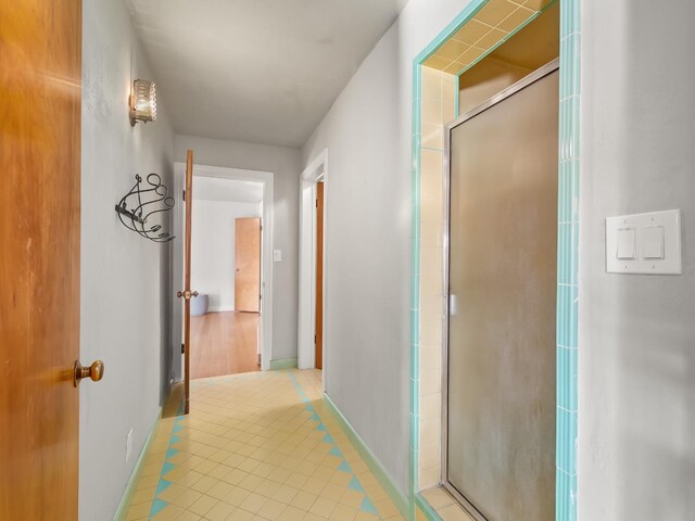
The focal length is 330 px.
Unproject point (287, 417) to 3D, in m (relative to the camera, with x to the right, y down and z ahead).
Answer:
(-0.45, 1.17, 2.49)

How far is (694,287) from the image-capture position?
2.07ft

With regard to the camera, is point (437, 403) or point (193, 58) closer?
point (437, 403)

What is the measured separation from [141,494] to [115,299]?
1014mm

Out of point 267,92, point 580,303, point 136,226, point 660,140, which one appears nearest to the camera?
point 660,140

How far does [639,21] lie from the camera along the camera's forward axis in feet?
2.34

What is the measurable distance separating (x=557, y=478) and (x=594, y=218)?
26.5 inches

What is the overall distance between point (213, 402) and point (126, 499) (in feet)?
3.90

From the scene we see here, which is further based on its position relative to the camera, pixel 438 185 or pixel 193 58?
pixel 193 58

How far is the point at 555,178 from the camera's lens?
1.06m

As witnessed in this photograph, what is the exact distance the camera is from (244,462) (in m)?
1.93

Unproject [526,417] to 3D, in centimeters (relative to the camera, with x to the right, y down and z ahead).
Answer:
(63, 55, 117)

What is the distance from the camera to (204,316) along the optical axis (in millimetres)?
6754

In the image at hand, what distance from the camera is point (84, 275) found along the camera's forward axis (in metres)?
1.12

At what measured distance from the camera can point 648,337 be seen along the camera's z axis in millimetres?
699

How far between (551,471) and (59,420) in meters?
1.35

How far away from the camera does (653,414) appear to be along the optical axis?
690 millimetres

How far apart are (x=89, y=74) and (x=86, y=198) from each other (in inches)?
16.8

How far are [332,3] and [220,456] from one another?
2500mm

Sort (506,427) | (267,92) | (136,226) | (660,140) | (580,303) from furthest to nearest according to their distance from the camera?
(267,92) > (136,226) > (506,427) > (580,303) > (660,140)

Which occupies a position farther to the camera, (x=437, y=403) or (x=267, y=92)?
(x=267, y=92)

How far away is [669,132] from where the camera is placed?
2.20 ft

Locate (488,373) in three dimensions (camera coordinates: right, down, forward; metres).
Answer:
(0.56, 0.45, 1.34)
